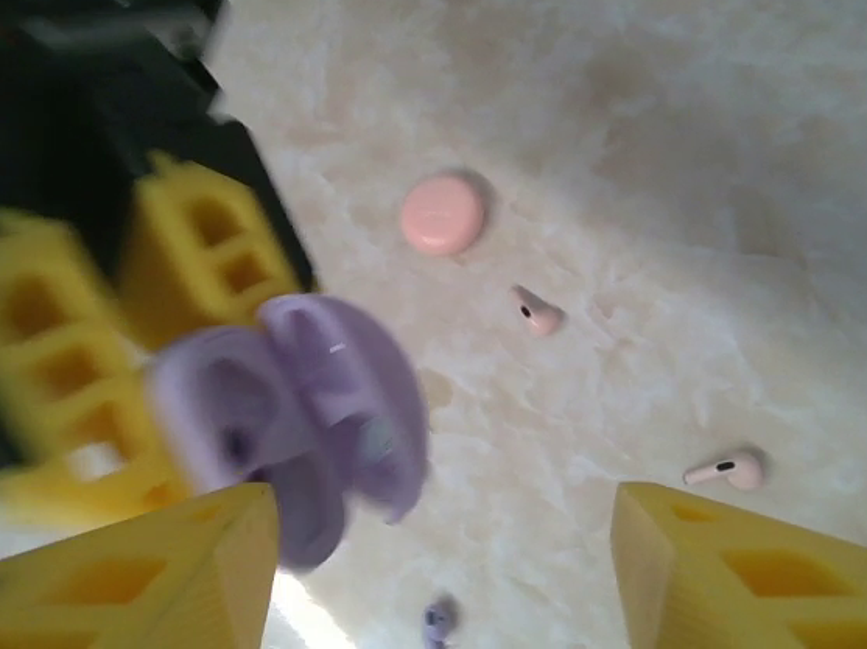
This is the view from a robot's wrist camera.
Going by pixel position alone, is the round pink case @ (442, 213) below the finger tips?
no
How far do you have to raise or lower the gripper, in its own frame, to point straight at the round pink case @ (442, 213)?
1.7 inches down
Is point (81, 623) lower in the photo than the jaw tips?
yes
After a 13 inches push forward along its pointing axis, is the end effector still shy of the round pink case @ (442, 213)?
no
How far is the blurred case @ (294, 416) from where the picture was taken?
4.4 inches
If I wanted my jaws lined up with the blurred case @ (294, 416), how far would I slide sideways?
1.1 inches left
